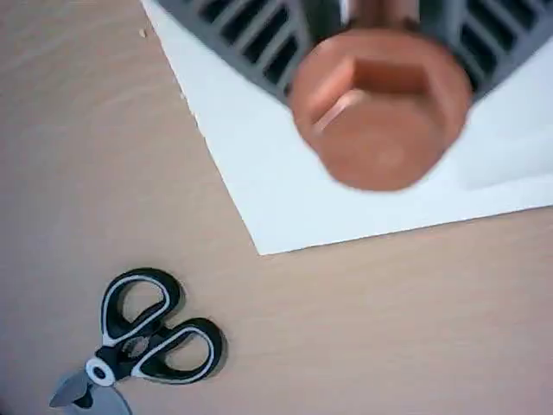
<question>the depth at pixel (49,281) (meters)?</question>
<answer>0.283 m</answer>
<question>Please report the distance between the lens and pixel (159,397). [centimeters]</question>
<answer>26.9 cm</answer>
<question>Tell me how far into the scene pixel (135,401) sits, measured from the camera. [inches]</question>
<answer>10.8 in</answer>
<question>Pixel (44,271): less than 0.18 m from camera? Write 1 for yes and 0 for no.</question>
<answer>0</answer>
